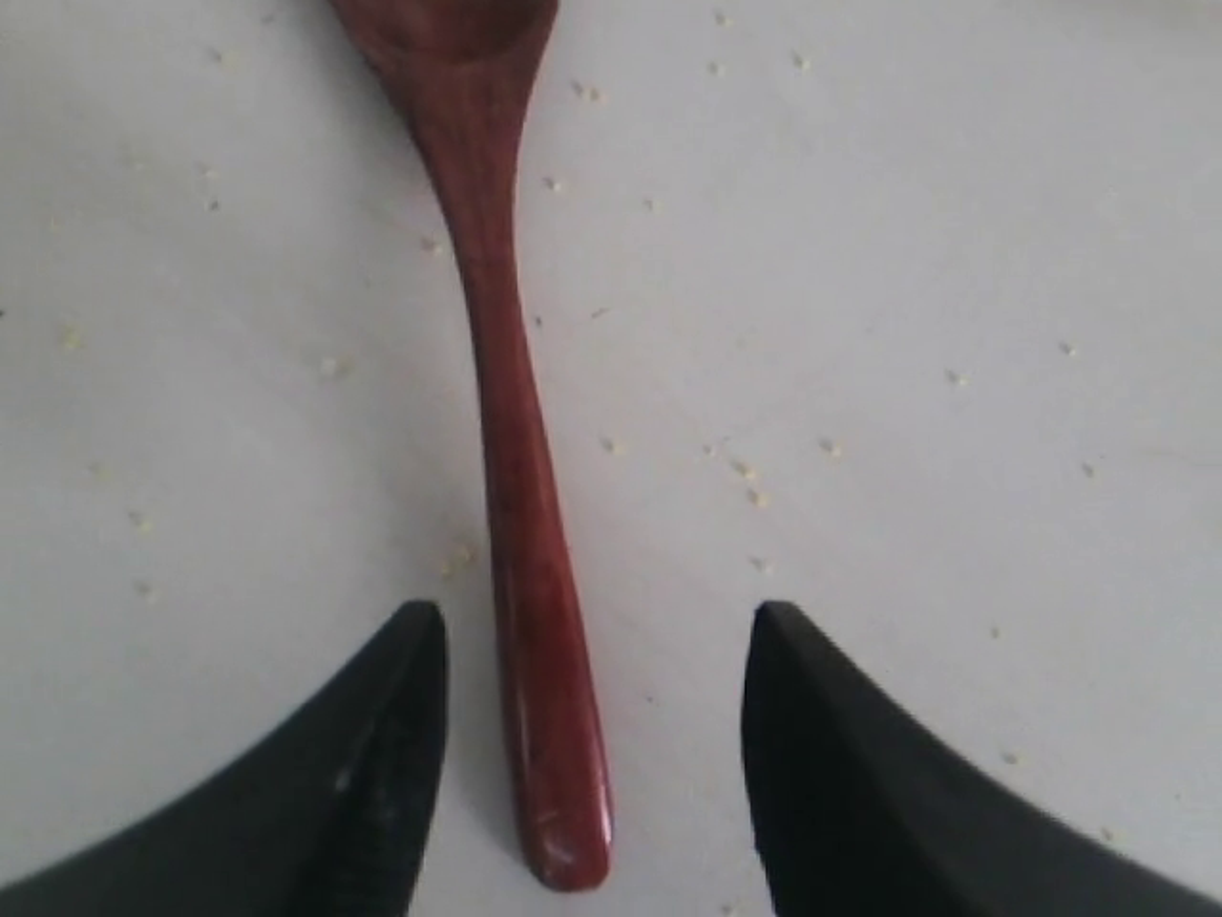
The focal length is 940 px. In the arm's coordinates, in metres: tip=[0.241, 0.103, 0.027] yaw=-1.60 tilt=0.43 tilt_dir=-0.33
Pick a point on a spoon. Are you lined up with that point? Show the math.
Spoon: pixel (455, 62)
Going straight down, the gripper lands at: (573, 625)
Error right in the picture ≈ -0.022 m
Error up in the picture ≈ 0.092 m
Picture right, in the arm's axes = (cos(yaw), sin(yaw)) = (cos(-1.60), sin(-1.60)) = (-0.029, -1.000)
Picture up, in the arm's axes = (-sin(yaw), cos(yaw)) = (1.000, -0.029)
Move = error right × picture right + error up × picture up = -0.022 × (-0.029, -1.000) + 0.092 × (1.000, -0.029) = (0.093, 0.019) m
New position = tip + move = (0.241, 0.103) + (0.093, 0.019) = (0.334, 0.122) m
Distance to move = √(0.093² + 0.019²) = 0.095 m
Lined up (within 0.02 m)? 0.095 ≥ 0.02, so no
